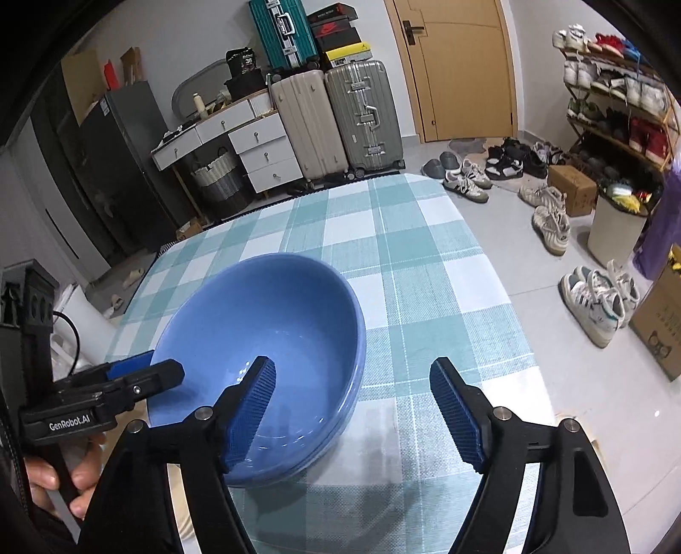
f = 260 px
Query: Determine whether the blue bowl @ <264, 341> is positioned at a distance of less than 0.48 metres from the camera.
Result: Yes
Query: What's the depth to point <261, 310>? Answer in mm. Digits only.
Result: 242
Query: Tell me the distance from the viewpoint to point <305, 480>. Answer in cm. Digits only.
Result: 18.7
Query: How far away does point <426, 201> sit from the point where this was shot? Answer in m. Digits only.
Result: 0.419
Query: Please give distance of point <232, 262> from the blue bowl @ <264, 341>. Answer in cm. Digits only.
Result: 26.6
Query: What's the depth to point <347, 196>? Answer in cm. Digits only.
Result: 49.4
